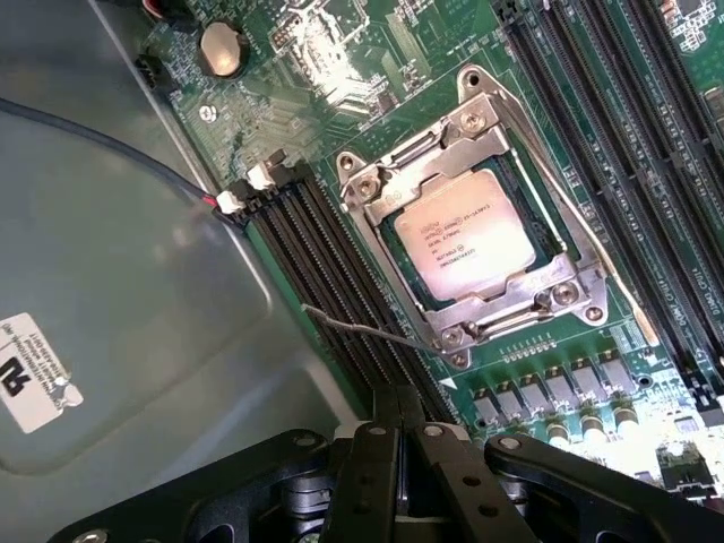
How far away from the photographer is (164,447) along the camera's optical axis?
0.14 m

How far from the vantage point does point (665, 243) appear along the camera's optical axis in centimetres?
14.6

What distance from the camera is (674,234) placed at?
0.472 feet

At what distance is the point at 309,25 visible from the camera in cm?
17.0

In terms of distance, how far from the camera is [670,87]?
0.13m

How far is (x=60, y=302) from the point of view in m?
0.14

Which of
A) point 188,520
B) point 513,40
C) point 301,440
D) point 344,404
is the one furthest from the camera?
point 344,404

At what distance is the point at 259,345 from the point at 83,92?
0.406ft

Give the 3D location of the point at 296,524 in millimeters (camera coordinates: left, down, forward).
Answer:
(15, 56, 101)

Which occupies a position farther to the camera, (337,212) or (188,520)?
(337,212)

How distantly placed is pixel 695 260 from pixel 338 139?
13.4 cm

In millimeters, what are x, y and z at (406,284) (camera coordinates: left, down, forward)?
(-19, 3, 184)

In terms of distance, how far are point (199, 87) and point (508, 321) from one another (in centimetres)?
16.7

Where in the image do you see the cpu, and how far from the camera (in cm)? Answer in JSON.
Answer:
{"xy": [465, 243], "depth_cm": 16.6}

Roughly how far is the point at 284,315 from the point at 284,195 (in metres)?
0.06

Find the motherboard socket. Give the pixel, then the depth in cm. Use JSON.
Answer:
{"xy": [523, 299], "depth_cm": 16.6}

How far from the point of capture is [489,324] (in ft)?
0.58

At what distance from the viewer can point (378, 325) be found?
0.661ft

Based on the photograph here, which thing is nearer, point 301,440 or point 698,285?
point 301,440
